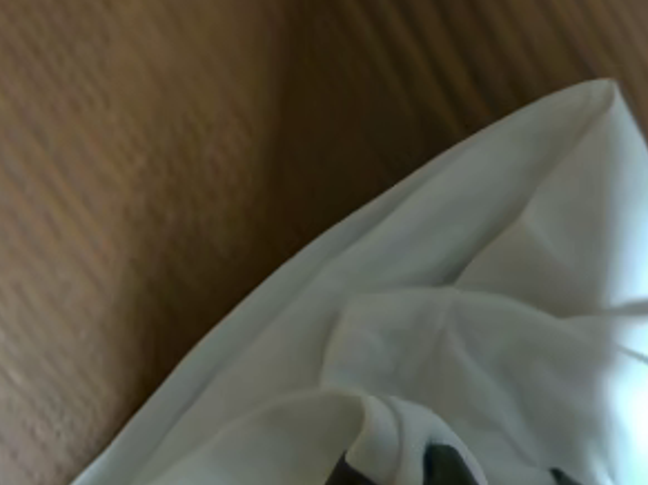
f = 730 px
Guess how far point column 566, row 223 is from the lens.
Point column 566, row 223 appears at a camera distance of 176 mm.
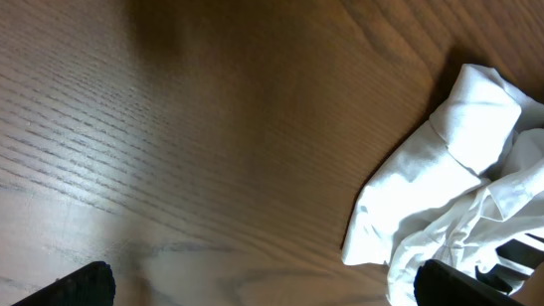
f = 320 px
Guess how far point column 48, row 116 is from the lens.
Point column 48, row 116 appears at a camera distance of 181 mm.
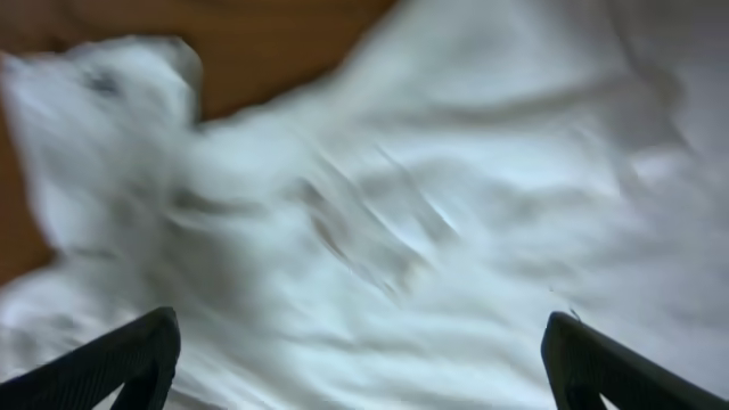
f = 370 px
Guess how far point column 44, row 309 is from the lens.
Point column 44, row 309 appears at a camera distance of 384 mm.
